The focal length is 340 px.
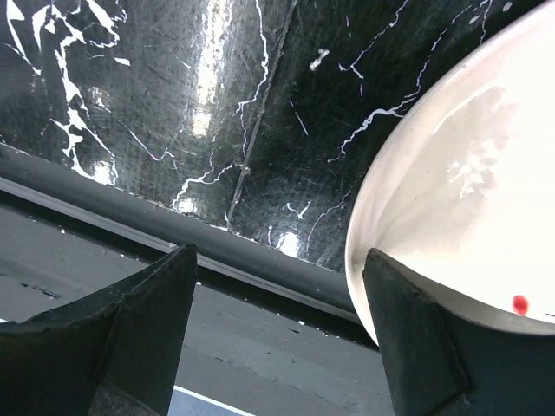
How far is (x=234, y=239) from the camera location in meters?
0.176

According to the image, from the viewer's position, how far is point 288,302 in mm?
197

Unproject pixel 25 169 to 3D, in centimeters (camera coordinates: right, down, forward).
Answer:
(-13.7, -2.3, 18.0)

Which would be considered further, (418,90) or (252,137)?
(252,137)

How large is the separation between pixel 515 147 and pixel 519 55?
0.104 ft

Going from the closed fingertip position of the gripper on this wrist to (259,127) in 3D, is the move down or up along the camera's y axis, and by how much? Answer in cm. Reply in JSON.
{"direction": "up", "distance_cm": 5.3}

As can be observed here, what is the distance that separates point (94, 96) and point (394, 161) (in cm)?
12.8

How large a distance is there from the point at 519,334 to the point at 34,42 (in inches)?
7.26

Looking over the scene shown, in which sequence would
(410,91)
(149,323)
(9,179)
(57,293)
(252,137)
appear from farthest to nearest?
(57,293) > (9,179) > (252,137) > (410,91) > (149,323)

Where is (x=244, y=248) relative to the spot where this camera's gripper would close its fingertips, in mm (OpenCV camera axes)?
(-18, 0, 29)

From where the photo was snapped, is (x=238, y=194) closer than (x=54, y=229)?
Yes

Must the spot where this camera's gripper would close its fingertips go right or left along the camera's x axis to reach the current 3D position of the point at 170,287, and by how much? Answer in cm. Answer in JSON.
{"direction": "left", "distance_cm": 3.6}

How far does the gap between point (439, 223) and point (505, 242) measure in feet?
0.095

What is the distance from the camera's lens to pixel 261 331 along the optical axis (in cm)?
20.6

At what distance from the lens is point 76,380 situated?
0.211 ft

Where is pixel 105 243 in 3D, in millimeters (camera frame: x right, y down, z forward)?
(-102, 19, 196)

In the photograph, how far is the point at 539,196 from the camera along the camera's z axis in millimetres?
128

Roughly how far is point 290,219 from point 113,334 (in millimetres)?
95

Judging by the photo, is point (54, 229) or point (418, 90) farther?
point (54, 229)

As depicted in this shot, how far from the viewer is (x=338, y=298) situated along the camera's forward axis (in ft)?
0.613

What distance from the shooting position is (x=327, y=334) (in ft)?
0.645

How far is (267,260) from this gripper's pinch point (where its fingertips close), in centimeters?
3.3

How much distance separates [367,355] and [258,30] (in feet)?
0.586

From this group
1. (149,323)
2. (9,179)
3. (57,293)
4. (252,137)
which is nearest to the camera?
(149,323)

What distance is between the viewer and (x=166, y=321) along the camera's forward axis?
0.113m

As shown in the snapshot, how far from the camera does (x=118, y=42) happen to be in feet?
0.427

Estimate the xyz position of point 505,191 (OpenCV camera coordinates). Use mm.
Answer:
(86, -8, 129)
